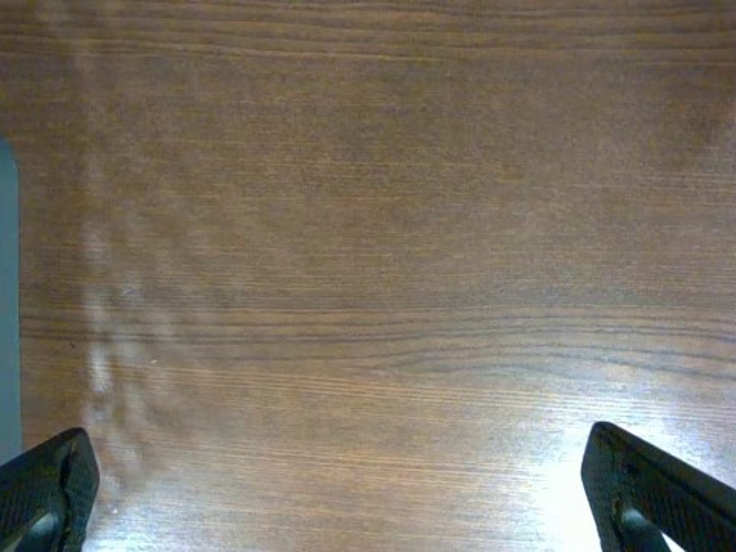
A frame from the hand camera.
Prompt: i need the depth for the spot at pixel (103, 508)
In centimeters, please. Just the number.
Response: 31.6

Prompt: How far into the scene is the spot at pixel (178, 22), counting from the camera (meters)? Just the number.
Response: 0.262

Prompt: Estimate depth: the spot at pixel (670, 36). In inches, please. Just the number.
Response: 10.1

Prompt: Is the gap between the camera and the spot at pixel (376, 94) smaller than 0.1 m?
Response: no

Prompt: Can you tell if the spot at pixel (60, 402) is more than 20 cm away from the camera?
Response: yes

